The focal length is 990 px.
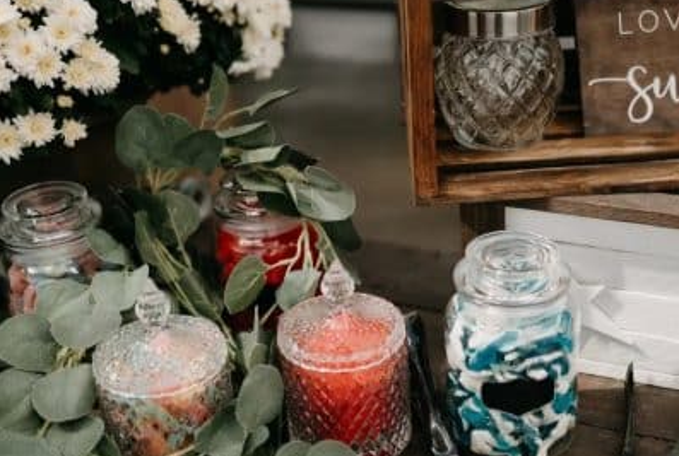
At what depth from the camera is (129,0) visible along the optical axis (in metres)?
1.10

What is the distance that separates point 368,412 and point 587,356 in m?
0.29

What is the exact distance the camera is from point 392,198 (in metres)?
1.95

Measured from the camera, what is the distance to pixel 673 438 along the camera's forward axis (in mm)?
976

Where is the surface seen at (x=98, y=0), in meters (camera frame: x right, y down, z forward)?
(-0.26, -0.25, 1.10)

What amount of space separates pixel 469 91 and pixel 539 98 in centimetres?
8

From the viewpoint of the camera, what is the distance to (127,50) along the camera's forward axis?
3.72 feet

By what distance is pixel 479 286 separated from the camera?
0.90 metres

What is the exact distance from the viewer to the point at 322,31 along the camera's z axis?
11.3ft

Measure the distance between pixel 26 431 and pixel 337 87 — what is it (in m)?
2.01

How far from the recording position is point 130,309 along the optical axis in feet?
3.51

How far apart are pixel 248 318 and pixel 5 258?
279 millimetres

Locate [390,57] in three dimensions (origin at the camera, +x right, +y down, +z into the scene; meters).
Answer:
(0.16, -0.54, 3.13)

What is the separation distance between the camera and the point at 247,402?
0.90m

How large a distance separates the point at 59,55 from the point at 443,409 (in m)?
0.54

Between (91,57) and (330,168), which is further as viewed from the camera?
(330,168)

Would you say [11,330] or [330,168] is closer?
[11,330]

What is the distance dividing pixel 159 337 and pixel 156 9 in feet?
1.36

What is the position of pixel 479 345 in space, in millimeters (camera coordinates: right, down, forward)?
(129, 108, 899)

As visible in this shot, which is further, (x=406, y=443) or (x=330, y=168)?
(x=330, y=168)

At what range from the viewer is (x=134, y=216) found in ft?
3.58
